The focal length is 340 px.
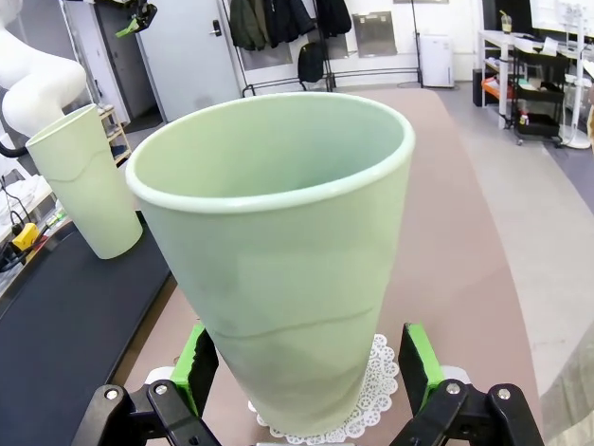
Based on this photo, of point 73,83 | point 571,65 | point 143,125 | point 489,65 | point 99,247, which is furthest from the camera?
point 143,125

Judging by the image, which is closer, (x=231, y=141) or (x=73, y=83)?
(x=231, y=141)

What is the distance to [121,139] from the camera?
3.261m

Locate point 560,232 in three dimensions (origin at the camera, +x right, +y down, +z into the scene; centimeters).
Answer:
(128.2, 3.2, 133.2)

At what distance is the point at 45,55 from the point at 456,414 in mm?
887

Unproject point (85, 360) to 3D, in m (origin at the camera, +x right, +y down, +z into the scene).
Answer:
(-0.179, 0.113, 0.236)

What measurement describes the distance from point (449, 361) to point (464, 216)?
15.2cm

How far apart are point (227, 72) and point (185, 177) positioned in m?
4.154

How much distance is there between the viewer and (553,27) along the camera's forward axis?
1630 mm

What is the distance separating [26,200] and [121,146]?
263.3 centimetres

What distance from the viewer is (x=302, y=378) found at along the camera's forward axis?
117 mm

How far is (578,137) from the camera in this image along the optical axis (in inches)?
76.73

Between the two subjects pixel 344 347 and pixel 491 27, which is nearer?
pixel 344 347

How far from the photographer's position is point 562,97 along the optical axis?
1767mm

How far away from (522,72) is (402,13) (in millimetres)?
1662

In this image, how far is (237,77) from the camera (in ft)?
12.542

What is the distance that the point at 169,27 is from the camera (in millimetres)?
3481

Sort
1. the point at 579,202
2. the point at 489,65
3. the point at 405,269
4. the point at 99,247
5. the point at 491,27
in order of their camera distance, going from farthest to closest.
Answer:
1. the point at 491,27
2. the point at 489,65
3. the point at 579,202
4. the point at 99,247
5. the point at 405,269

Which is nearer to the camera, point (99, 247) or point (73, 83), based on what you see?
point (99, 247)

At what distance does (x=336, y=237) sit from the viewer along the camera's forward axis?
0.261ft

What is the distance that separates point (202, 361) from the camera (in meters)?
0.131

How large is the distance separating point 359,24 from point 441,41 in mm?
901

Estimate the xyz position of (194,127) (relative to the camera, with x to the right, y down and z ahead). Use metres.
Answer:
(-0.040, -0.037, 0.127)
